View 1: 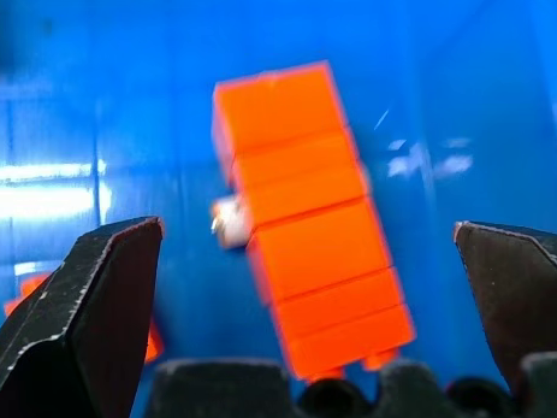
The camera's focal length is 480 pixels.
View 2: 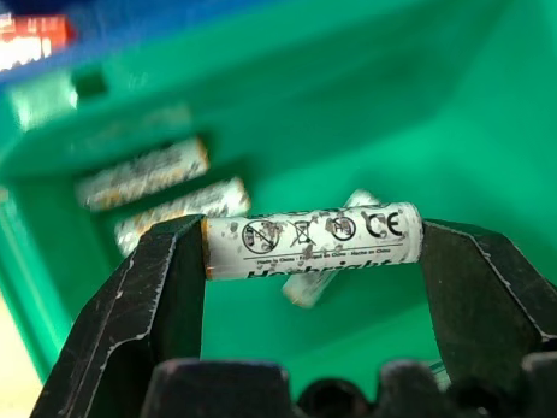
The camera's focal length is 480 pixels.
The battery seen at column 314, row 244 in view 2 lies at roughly 0.106 m from the camera.
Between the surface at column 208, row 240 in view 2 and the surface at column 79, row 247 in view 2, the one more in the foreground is the surface at column 208, row 240 in view 2.
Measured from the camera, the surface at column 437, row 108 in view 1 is 0.152 m away.
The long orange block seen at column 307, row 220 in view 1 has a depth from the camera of 0.115 m.
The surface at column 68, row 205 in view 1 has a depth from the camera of 0.134 m.
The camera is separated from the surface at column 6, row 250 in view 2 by 0.125 m.
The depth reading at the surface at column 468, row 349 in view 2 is 0.082 m.
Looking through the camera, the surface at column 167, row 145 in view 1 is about 0.142 m away.
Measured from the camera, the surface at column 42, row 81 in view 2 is 0.093 m away.
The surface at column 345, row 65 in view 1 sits 0.155 m from the camera.
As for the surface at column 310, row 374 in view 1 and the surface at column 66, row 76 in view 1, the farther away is the surface at column 66, row 76 in view 1.
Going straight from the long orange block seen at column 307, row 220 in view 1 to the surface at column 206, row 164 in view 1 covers 0.043 m.
